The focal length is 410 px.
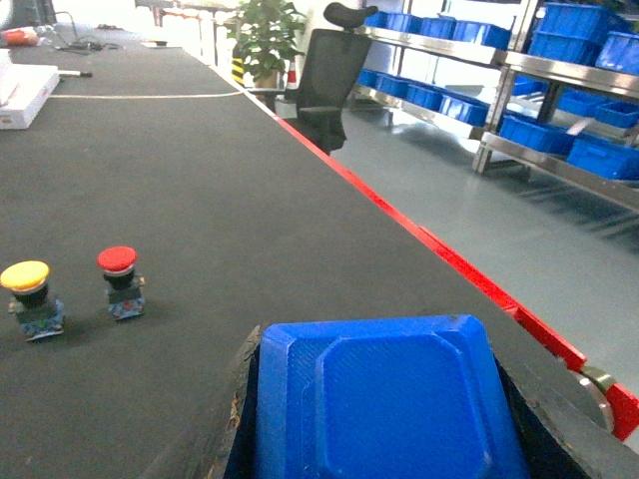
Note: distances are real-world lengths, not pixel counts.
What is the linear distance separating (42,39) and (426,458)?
252.4 cm

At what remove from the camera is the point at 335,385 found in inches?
2.75

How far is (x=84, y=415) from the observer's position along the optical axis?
1.144 ft

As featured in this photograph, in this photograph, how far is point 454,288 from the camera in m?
0.564

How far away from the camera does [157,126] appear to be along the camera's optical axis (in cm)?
103.4

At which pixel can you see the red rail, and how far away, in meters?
[439, 250], 0.652 meters

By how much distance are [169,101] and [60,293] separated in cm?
95.0

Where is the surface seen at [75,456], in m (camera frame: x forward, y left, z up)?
(0.319, 0.202, -0.165)

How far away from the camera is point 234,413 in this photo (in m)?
0.068

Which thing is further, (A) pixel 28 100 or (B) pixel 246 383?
(A) pixel 28 100

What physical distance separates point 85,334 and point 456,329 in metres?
0.450

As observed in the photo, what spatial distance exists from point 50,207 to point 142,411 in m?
0.459

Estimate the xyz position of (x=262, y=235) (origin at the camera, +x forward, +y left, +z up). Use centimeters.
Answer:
(63.9, 10.7, 2.4)

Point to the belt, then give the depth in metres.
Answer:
(251,199), 0.747 metres

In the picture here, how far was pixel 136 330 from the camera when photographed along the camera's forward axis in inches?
17.09

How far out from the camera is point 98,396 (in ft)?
1.197

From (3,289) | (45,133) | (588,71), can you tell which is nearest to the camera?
(3,289)

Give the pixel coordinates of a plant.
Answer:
(264, 34)

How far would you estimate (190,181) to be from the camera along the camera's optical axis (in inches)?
30.91

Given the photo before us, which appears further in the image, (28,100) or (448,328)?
(28,100)
